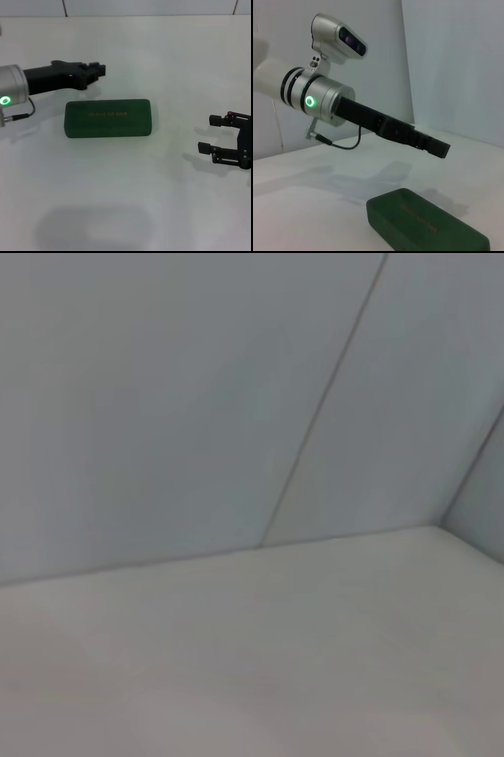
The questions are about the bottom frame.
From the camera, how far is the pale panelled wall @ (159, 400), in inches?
15.7 in

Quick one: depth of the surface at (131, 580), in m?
0.449 m

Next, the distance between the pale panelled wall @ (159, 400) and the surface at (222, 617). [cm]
15.9 cm

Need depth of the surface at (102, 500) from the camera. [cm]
40.7 cm

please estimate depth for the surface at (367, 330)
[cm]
52.5 cm

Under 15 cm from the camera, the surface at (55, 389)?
no

